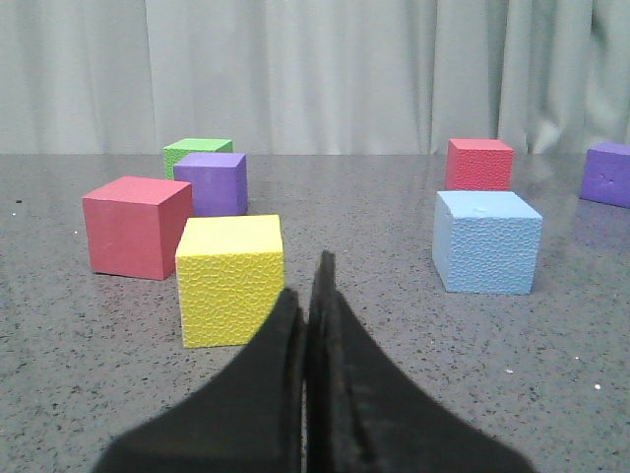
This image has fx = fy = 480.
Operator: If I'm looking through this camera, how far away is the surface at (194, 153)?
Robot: 50.6cm
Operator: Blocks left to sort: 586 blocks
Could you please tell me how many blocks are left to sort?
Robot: There are 586 blocks left to sort.
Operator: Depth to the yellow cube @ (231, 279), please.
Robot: 27.3cm
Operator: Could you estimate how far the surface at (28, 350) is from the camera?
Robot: 28.3cm
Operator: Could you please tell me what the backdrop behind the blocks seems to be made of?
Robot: It seems to be made of pale fabric, hanging in folds like a curtain.
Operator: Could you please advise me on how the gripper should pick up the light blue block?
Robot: Close the jaws gently on two opposite flat sides of the block, then lift it straight up.
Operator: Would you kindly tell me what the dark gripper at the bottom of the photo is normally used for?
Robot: Grasping and moving objects
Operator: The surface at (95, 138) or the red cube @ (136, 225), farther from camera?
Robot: the surface at (95, 138)
